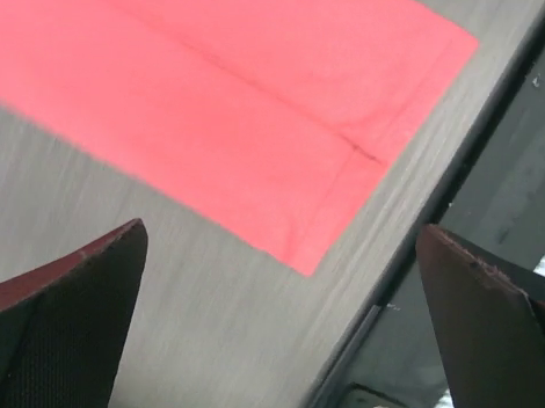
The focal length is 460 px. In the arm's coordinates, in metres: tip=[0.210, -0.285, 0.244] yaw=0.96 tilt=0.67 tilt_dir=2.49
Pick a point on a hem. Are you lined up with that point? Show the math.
Hem: pixel (382, 141)
Spot straight below the gripper: (280, 137)
Offset right in the picture ≈ 0.085 m
Offset up in the picture ≈ -0.004 m
Picture right, in the arm's axes = (cos(yaw), sin(yaw)) = (cos(0.96), sin(0.96)) = (0.574, 0.819)
Picture up, in the arm's axes = (-sin(yaw), cos(yaw)) = (-0.819, 0.574)
Move = offset right × picture right + offset up × picture up = 0.085 × (0.574, 0.819) + (-0.004) × (-0.819, 0.574) = (0.052, 0.067) m
Goal = tip + move = (0.210, -0.285) + (0.052, 0.067) = (0.262, -0.218) m
Length of the move = √(0.052² + 0.067²) = 0.085 m
Lined up (within 0.02 m)? 0.085 ≥ 0.02, so no
